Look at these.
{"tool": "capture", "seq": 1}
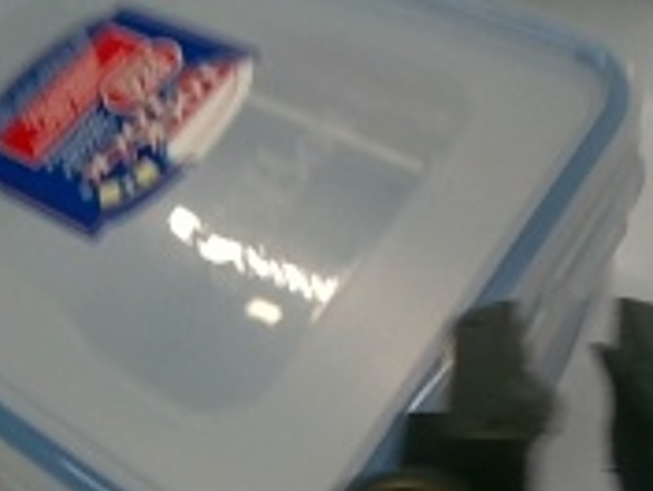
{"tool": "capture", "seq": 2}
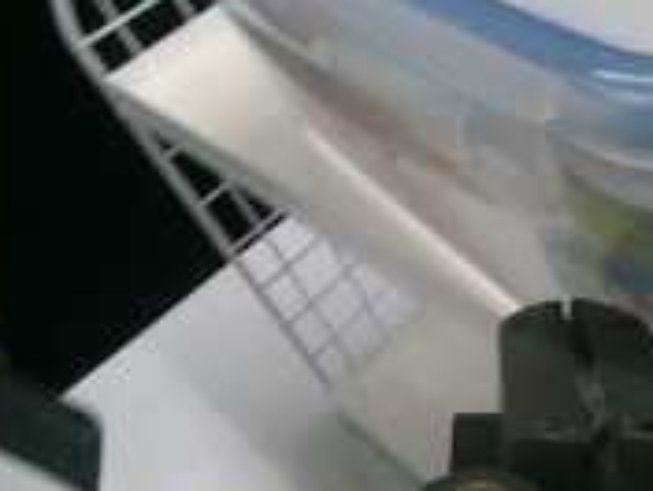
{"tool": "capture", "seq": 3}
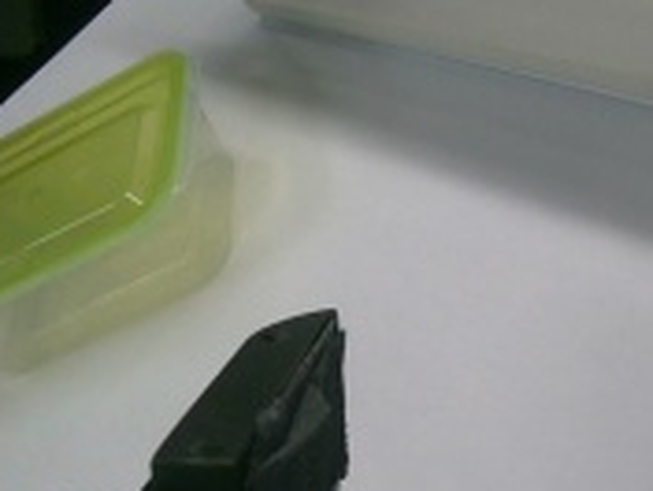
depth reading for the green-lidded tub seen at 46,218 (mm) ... 349
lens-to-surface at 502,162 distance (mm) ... 292
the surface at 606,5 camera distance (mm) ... 291
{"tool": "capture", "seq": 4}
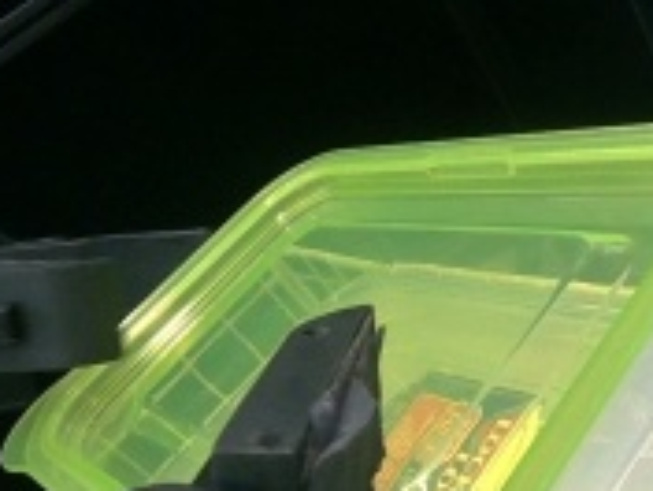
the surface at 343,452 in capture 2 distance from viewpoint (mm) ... 406
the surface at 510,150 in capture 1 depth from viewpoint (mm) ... 143
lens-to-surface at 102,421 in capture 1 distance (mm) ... 136
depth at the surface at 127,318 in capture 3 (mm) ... 358
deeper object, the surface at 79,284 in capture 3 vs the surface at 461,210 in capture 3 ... surface at 79,284 in capture 3
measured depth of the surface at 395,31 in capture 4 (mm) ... 1343
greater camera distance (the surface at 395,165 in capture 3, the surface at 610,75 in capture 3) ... surface at 395,165 in capture 3
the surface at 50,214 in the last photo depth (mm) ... 1174
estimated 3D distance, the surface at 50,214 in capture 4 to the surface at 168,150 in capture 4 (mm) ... 179
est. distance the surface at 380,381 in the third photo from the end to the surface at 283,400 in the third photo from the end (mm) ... 66
